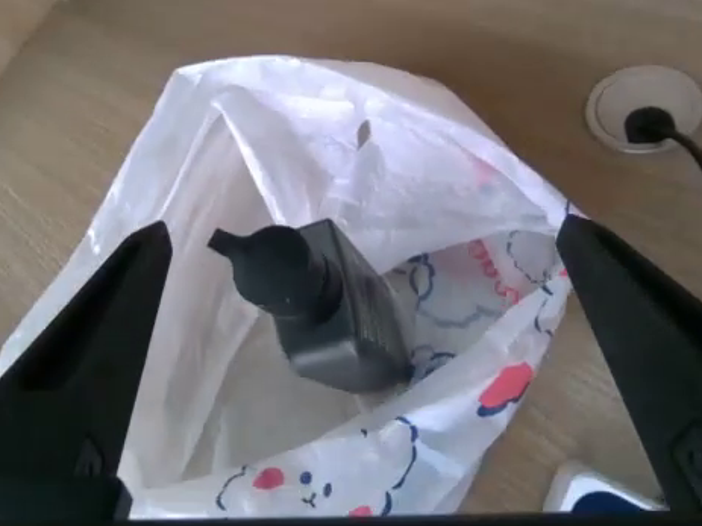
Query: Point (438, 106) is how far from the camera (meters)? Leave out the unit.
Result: 0.252
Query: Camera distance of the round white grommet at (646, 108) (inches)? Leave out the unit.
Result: 11.5
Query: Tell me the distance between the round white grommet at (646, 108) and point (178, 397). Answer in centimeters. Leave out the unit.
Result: 32.7
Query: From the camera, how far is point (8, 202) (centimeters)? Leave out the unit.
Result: 43.8
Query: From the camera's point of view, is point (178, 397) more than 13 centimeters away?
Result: yes
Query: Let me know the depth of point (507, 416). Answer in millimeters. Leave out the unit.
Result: 211
